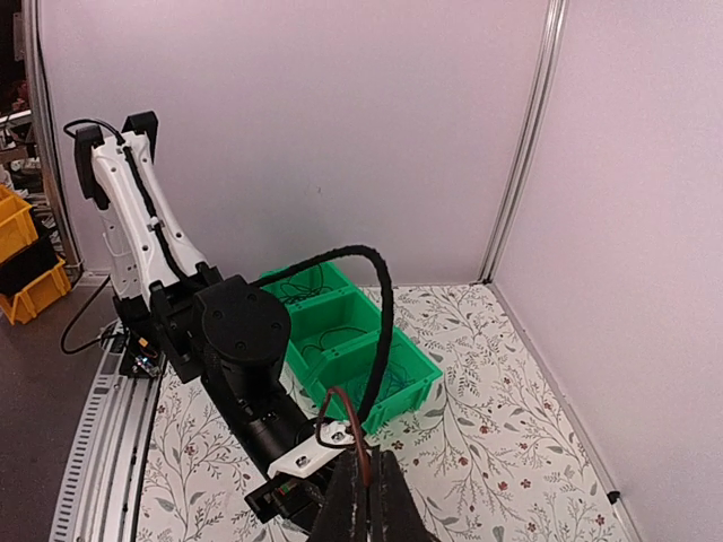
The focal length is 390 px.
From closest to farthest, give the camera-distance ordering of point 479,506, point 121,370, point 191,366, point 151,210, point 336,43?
point 191,366 → point 151,210 → point 479,506 → point 121,370 → point 336,43

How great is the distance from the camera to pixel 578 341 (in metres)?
0.631

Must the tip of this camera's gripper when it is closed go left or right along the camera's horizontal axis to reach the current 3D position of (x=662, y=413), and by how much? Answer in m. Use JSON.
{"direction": "right", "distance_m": 0.444}

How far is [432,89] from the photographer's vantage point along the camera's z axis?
2.262 feet

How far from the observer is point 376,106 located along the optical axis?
697mm

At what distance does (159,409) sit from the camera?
1.748ft

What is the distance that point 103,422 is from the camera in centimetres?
48.4

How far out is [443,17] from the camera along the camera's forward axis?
605 millimetres

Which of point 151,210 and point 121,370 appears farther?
point 121,370

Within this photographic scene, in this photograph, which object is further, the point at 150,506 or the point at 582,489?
the point at 582,489

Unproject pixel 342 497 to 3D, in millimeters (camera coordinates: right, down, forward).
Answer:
(-4, 47, 70)

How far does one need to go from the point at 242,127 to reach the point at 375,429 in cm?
58.6

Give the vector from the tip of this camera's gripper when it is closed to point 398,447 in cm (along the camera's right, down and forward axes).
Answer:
(5.2, 21.9, 44.6)

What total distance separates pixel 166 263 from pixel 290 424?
0.567 ft

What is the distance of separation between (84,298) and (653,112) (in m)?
1.136

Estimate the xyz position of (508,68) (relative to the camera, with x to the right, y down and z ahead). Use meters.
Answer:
(0.298, -0.408, 0.676)

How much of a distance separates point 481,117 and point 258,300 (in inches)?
26.37

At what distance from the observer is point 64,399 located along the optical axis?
49.6 cm

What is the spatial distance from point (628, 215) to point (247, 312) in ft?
1.903

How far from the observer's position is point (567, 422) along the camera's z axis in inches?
23.25

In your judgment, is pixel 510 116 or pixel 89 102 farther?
pixel 510 116

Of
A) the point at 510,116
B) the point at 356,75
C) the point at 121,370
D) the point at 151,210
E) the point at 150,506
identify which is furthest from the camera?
the point at 510,116

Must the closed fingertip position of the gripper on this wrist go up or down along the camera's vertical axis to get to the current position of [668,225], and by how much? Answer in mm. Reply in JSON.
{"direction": "up", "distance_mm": 115}

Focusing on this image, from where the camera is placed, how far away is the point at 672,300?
1.400 ft

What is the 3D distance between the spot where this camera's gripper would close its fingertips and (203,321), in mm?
167

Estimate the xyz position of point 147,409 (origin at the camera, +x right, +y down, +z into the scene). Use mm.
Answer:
(-347, 227, 526)

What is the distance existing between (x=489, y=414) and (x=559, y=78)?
66.1cm
